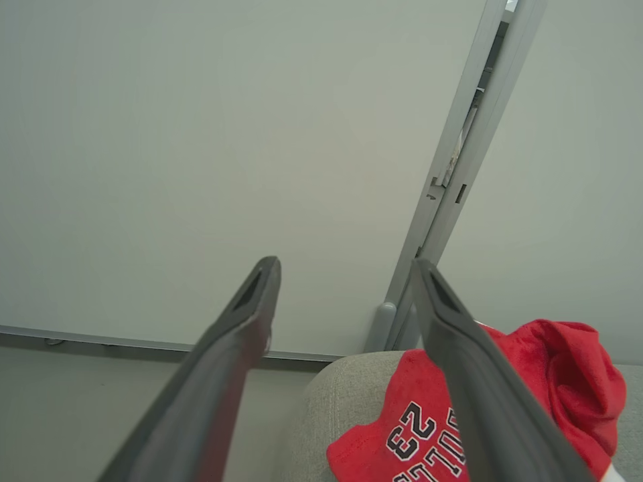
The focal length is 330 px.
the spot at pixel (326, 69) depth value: 18.0 in
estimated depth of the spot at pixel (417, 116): 19.6 in
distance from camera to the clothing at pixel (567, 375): 8.0 in
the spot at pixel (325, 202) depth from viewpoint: 21.6 in
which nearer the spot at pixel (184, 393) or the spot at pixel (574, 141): The spot at pixel (184, 393)
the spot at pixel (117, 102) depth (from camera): 18.0 in
